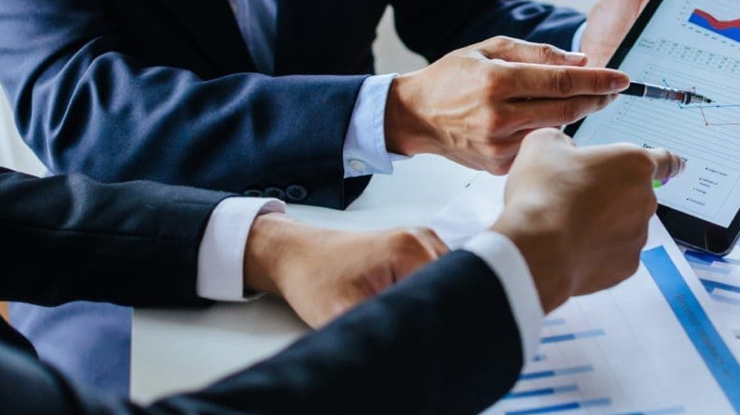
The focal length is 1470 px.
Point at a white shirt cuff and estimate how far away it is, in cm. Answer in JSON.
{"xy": [512, 285], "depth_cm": 89.4}
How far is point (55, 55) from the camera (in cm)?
129.4
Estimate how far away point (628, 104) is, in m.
1.189
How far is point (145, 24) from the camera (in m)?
1.395
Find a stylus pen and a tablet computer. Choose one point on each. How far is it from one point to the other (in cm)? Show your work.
Stylus pen: at (664, 94), depth ≈ 115.5 cm
Tablet computer: at (734, 66), depth ≈ 115.4 cm
Gap across the image ≈ 5.9 cm
Depth gap = 115.5 − 115.4 = 0.1 cm
Straight-line distance = √(gap across the image² + depth gap²) = √(5.9² + 0.1²) = 5.9 cm
